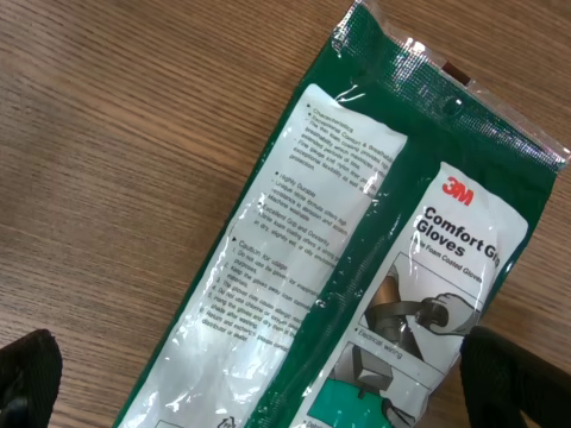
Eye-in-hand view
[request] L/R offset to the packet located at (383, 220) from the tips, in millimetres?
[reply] 56 millimetres right
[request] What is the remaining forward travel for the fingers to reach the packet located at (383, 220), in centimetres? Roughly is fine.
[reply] Approximately 9 centimetres
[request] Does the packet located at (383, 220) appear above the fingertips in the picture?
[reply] Yes
